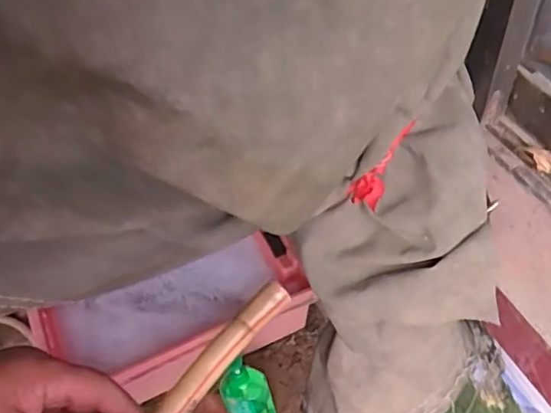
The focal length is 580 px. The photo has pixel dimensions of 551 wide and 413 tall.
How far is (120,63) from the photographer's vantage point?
0.699ft

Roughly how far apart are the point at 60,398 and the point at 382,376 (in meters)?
0.337

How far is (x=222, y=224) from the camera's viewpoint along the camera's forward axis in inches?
17.10

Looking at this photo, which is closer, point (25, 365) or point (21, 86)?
point (21, 86)

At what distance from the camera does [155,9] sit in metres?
0.217

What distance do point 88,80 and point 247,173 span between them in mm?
97

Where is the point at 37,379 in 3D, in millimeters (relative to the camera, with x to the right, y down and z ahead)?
(-140, 103, 365)

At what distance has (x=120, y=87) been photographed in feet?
0.736

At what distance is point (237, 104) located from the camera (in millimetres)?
250

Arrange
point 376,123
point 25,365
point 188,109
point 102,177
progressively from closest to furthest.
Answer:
point 188,109, point 102,177, point 376,123, point 25,365

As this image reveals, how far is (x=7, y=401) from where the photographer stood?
1.165ft

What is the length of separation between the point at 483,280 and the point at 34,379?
0.367 meters

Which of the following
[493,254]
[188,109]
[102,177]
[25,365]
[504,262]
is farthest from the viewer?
[504,262]

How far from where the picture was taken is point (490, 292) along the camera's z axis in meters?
0.525

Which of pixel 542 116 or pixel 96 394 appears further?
pixel 542 116

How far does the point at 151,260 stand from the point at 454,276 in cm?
26.6

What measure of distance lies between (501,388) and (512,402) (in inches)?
0.86

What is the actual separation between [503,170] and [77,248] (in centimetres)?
46.3

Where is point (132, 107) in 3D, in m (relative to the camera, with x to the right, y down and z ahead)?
(-0.055, -0.039, 0.235)

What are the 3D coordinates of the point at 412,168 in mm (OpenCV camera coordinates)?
(124, -34, 505)

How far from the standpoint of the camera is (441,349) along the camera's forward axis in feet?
2.053

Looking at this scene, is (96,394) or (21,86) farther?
(96,394)

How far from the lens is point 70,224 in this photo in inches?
10.54
